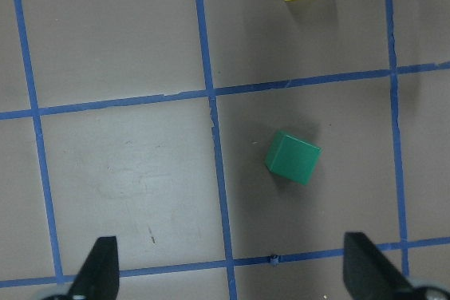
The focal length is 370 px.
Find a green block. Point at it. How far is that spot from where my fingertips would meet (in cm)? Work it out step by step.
Where the fingertips would meet: pixel (227, 242), depth ~ 16.0 cm
Green block: pixel (291, 158), depth ~ 45.6 cm
Forward = object depth - fingertip depth = 45.6 - 16.0 = 29.6 cm
Right of the fingertips ~ 10.1 cm
Down from the fingertips ~ 0.2 cm
Distance = sqrt(forward**2 + right**2 + down**2) = sqrt(29.6**2 + 10.1**2 + 0.2**2) = 31.3 cm
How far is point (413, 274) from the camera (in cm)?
51.7
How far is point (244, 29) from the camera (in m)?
0.493
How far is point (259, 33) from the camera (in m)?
0.494
